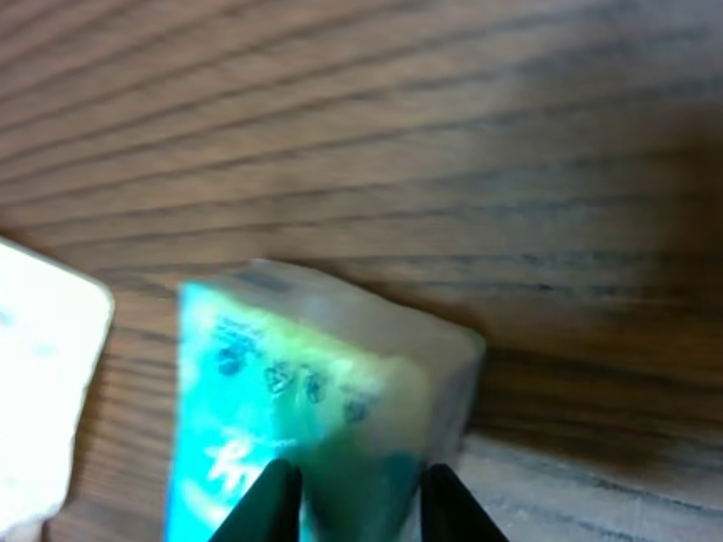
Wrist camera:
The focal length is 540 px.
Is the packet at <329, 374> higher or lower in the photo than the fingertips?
Higher.
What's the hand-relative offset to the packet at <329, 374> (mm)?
Left 7 millimeters / up 24 millimeters / back 0 millimeters.
